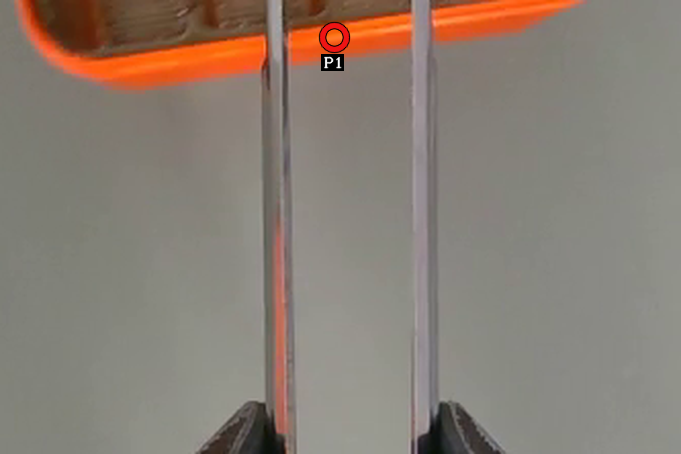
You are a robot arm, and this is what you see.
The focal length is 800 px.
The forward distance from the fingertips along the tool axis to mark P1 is fourteen centimetres.
